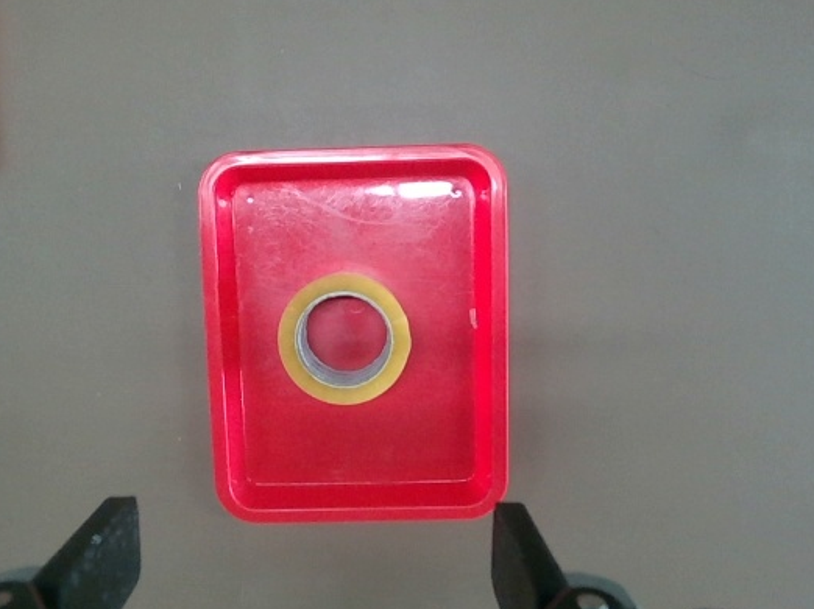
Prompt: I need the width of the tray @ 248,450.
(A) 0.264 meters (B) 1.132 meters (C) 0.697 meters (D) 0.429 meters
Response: (A) 0.264 meters

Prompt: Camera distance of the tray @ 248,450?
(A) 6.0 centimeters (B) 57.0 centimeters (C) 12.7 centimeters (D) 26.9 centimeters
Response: (B) 57.0 centimeters

